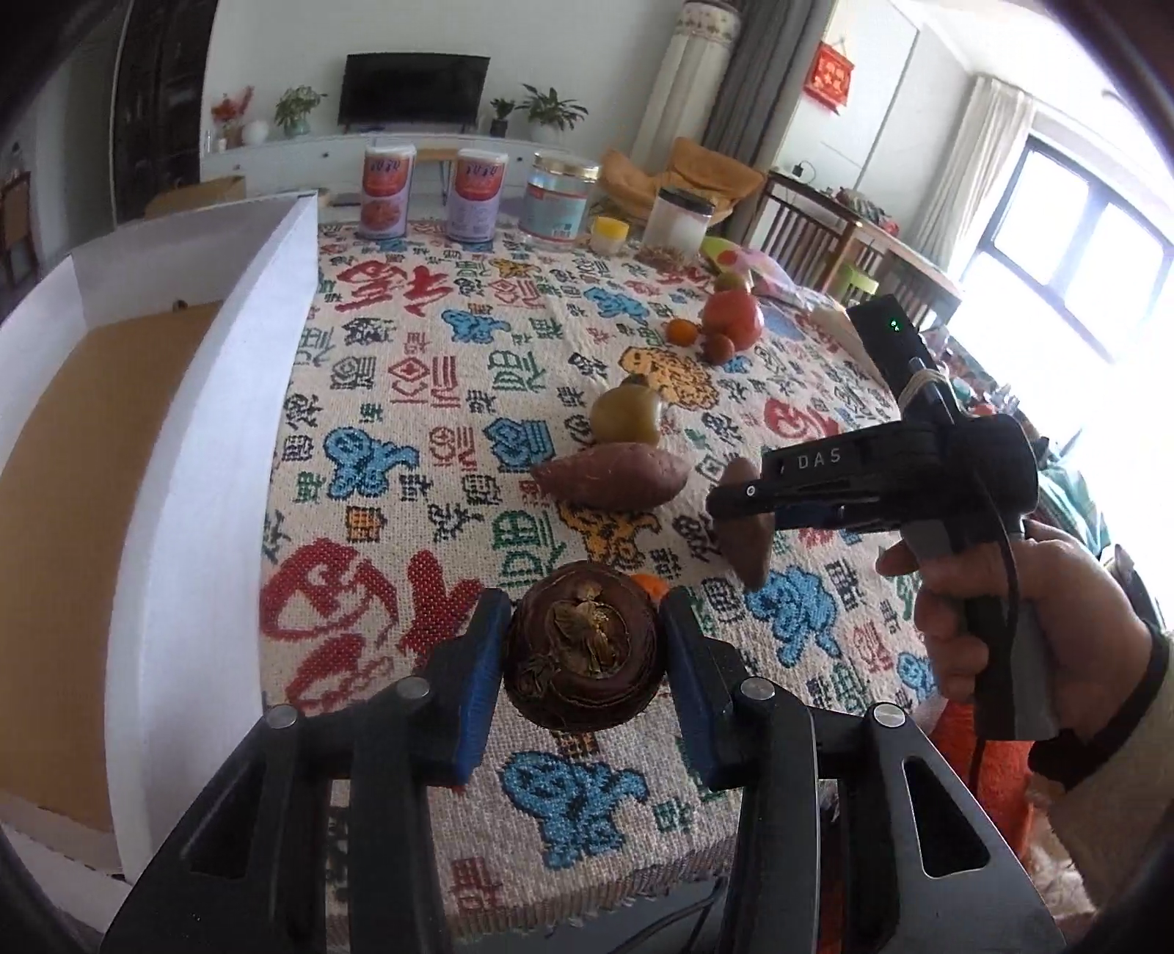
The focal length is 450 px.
Longest visible extent of the sweet potato at x=609, y=475 in mm? Just the number.
Answer:
89
Ignore everything else; how wide is the sweet potato at x=609, y=475 in mm? Just the number.
Answer:
37
